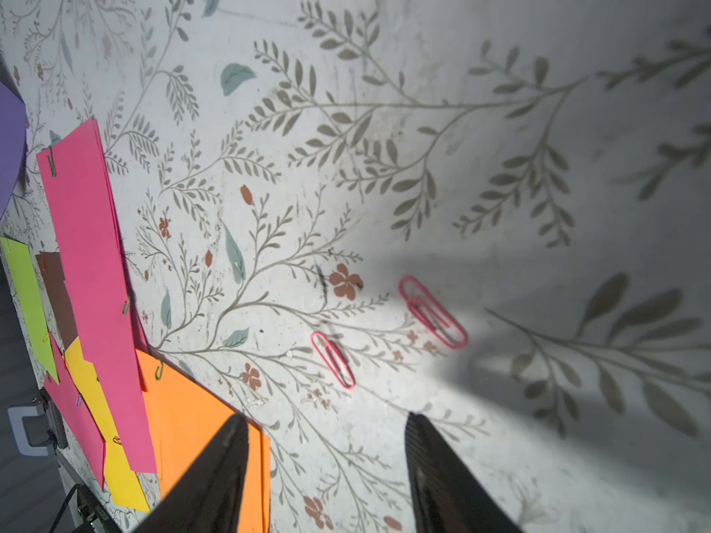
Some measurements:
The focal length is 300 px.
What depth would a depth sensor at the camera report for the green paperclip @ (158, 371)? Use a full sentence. Seen from the camera, the green paperclip @ (158, 371) lies at a depth of 22.5 centimeters.
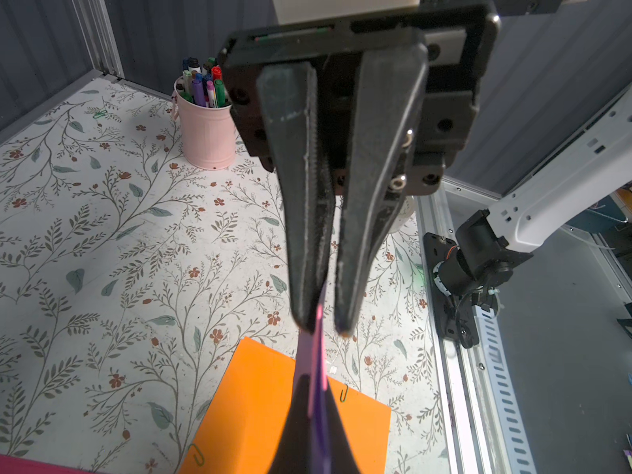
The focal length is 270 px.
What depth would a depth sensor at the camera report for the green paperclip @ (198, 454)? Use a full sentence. Seen from the camera, the green paperclip @ (198, 454) lies at a depth of 26.9 centimeters.
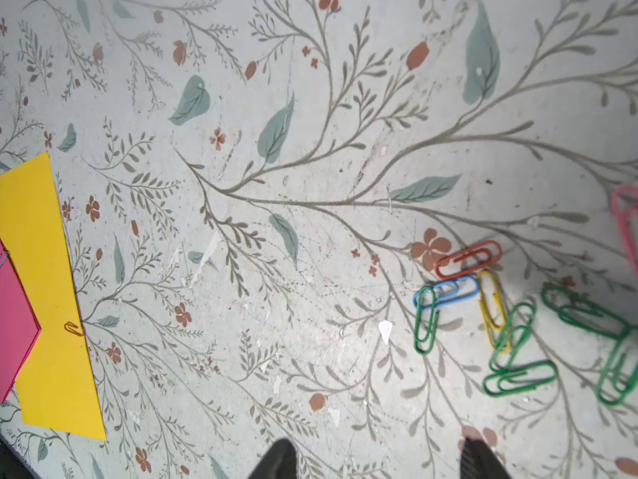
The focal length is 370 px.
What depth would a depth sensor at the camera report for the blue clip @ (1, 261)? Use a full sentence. Seen from the camera, the blue clip @ (1, 261) lies at a depth of 38.4 centimeters.
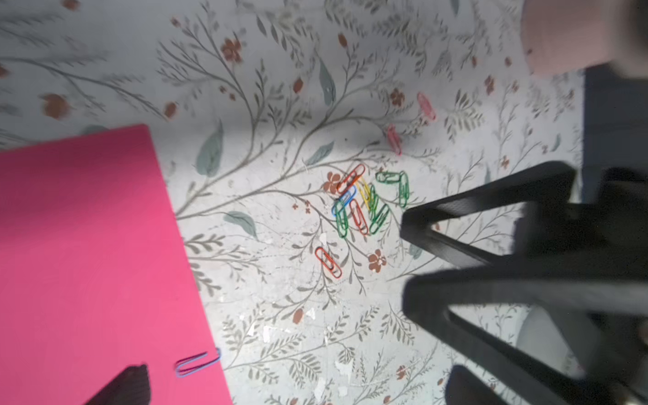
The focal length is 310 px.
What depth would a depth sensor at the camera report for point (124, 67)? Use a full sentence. Seen from the camera, point (124, 67) lies at a depth of 15.2 centimeters.
